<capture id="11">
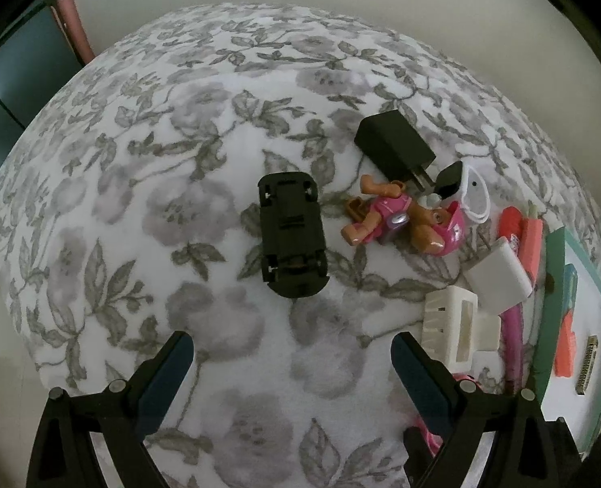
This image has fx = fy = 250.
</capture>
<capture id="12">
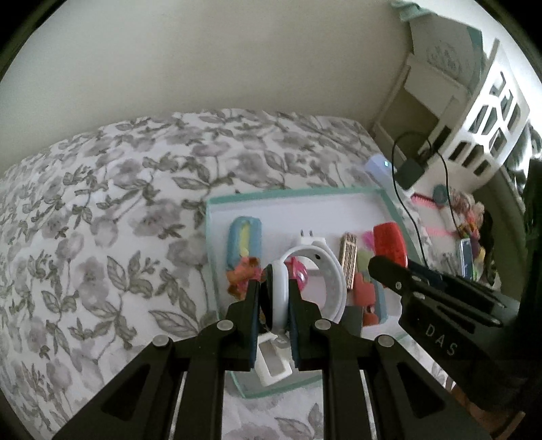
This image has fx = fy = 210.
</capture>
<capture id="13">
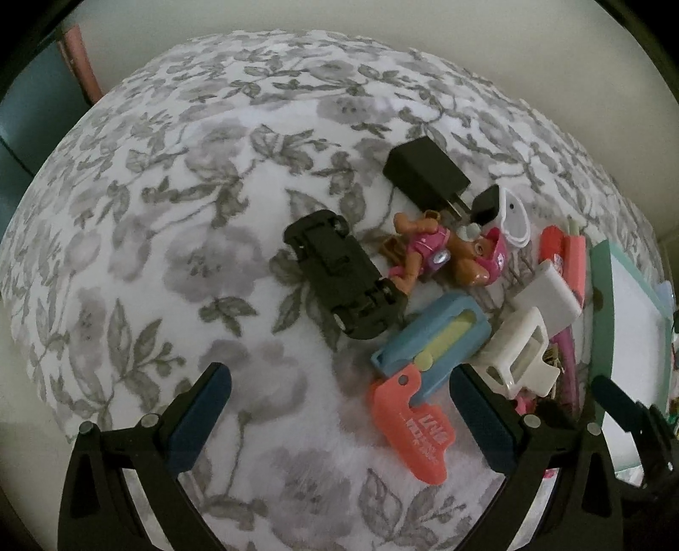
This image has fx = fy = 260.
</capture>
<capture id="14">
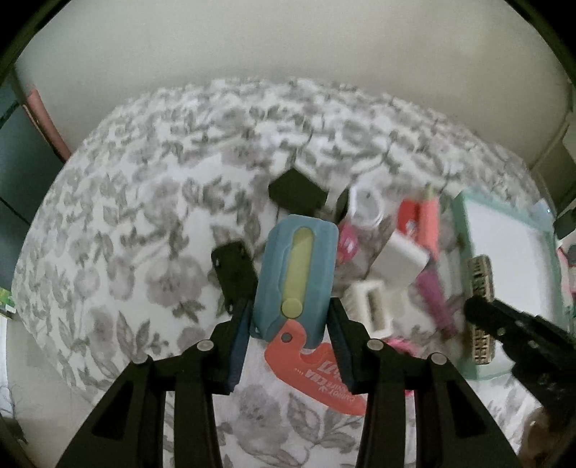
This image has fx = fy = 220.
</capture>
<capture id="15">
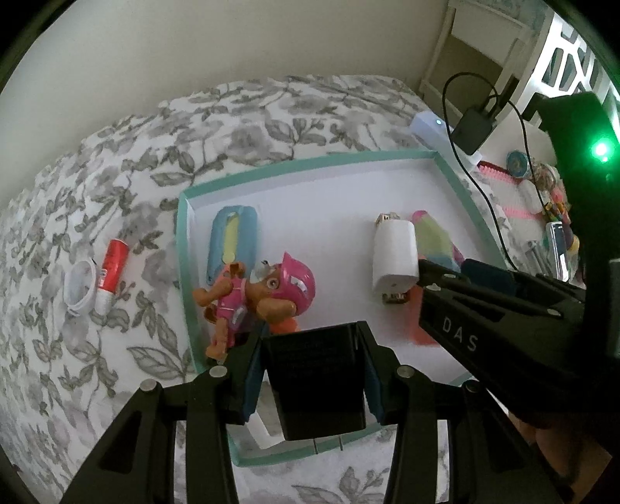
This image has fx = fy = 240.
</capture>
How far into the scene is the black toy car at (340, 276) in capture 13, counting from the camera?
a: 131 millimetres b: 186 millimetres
a
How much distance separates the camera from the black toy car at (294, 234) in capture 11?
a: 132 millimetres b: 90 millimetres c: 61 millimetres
a
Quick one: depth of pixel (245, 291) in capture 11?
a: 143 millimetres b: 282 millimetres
a
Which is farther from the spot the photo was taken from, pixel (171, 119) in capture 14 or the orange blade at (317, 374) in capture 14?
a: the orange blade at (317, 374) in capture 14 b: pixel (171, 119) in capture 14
b
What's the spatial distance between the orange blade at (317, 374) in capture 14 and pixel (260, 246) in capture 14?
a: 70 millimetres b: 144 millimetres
b
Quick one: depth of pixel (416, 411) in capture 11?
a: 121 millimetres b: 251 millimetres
a
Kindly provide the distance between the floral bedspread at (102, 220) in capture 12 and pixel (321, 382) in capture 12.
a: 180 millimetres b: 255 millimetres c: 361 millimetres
c
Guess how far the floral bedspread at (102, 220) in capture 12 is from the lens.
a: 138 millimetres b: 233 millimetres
b
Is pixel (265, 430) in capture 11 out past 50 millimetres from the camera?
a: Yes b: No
a
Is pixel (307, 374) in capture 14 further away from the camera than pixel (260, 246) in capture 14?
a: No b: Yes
a
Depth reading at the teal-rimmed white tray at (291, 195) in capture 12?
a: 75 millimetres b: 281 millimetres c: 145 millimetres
b
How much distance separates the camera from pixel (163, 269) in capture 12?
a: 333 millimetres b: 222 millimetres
b
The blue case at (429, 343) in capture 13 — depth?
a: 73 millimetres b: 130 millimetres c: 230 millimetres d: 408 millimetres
b
